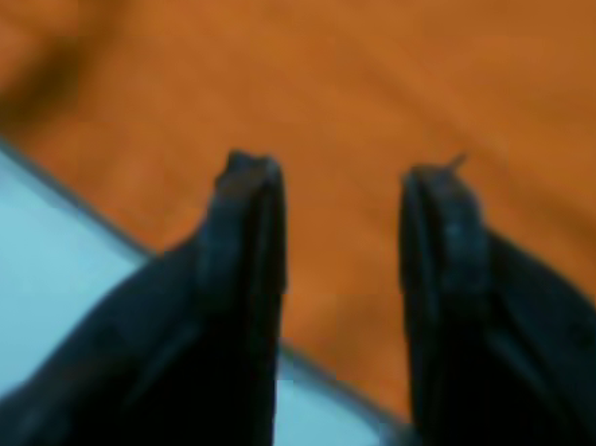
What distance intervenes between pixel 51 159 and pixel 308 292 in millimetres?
95

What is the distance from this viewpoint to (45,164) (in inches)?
9.78

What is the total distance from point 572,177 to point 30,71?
7.42 inches

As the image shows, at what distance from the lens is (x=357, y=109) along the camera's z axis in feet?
0.843

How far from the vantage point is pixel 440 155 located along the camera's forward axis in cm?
25.6

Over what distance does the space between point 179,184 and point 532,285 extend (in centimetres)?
18.3

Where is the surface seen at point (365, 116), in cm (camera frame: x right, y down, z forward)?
(2.4, -3.7, 25.7)

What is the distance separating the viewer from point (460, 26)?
0.867ft

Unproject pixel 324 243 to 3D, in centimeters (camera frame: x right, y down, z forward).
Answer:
(1.0, 0.7, 24.8)

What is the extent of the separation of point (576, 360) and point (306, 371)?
0.588 feet

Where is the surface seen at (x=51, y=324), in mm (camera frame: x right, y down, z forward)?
(-79, 33, 241)

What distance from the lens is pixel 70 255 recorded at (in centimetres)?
24.5

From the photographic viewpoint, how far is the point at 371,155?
254mm

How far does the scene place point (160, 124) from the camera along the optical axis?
252 mm

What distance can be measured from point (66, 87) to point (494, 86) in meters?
0.147

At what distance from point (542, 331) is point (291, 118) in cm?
19.0

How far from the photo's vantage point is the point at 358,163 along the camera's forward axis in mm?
254

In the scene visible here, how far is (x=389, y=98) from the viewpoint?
25.8 centimetres
